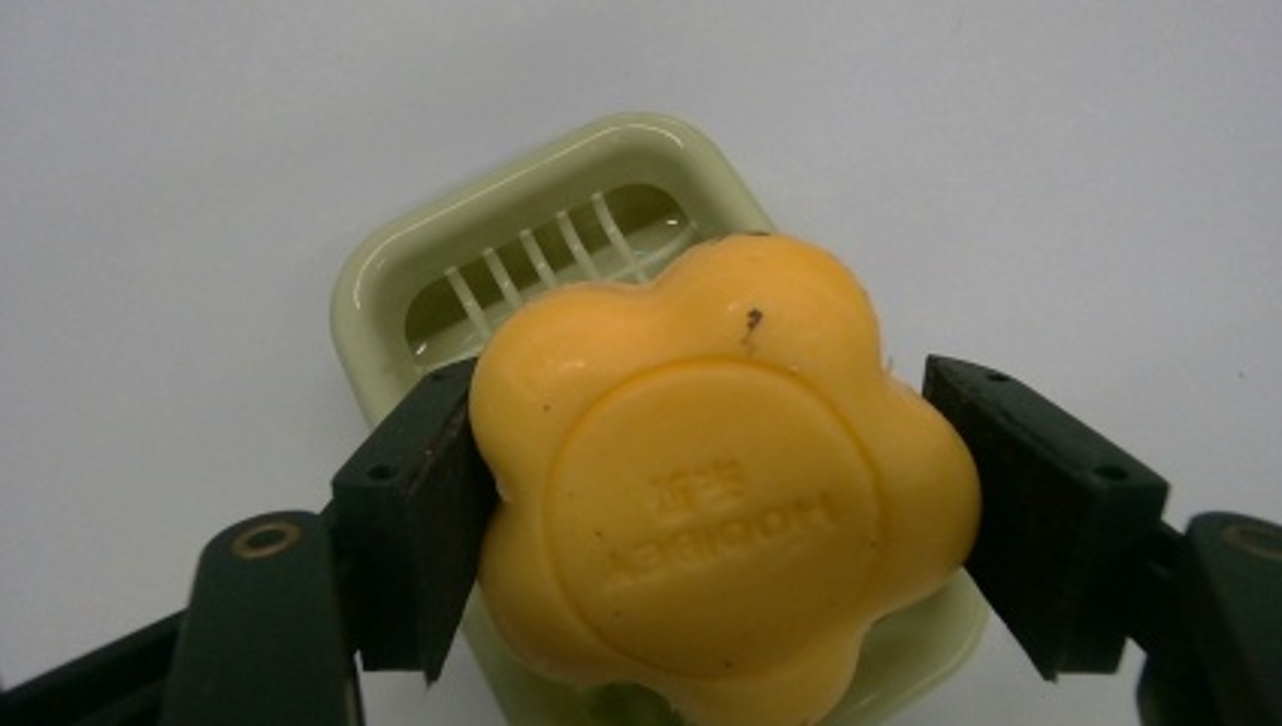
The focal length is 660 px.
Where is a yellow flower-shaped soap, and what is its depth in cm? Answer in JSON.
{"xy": [742, 485], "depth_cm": 6.9}
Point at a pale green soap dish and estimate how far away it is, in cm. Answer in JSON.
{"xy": [594, 210], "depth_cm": 14.3}
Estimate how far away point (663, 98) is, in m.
0.17
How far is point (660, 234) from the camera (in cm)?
14.4
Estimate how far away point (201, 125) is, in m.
0.17
